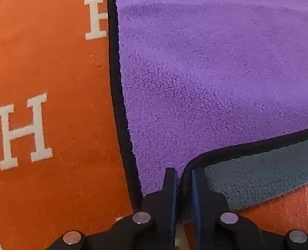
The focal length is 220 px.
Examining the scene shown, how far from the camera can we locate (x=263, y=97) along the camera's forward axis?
15.1 centimetres

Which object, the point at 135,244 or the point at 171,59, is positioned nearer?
the point at 135,244

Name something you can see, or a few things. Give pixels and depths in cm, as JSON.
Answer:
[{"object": "purple towel", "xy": [228, 36], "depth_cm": 16.2}]

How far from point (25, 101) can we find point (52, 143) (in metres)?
0.040

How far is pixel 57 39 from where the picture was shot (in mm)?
157

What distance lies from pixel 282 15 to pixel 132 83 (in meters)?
0.166

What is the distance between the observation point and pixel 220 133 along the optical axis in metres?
0.143

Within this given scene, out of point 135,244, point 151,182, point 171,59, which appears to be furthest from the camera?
point 171,59

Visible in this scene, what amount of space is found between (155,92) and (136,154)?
4.2 cm

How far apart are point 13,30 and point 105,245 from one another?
0.620 feet

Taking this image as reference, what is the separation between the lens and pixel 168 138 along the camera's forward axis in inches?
5.51

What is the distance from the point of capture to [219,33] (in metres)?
0.163

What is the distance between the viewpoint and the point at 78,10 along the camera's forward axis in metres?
0.165

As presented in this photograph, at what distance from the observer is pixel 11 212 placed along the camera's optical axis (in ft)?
0.409

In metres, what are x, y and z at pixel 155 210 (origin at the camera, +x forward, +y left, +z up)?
(0.087, 0.000, -0.035)

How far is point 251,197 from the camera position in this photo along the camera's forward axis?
13.5 cm

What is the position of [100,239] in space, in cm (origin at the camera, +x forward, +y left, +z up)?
(7.4, 2.1, -4.2)

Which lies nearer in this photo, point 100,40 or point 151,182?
point 151,182
